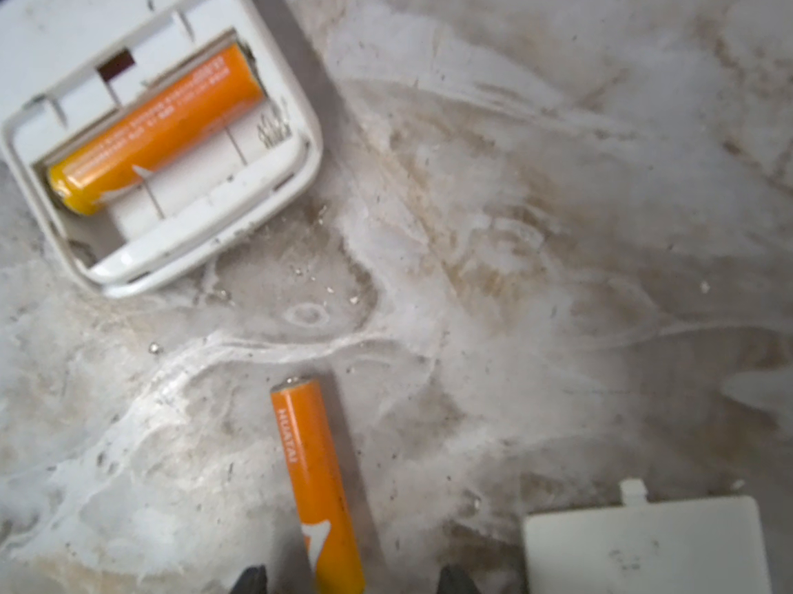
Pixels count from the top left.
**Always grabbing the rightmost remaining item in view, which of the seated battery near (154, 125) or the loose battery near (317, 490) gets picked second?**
the seated battery

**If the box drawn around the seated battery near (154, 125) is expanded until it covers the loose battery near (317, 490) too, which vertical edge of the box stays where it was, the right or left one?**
left

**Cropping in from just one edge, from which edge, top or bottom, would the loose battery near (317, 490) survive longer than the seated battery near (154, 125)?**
top

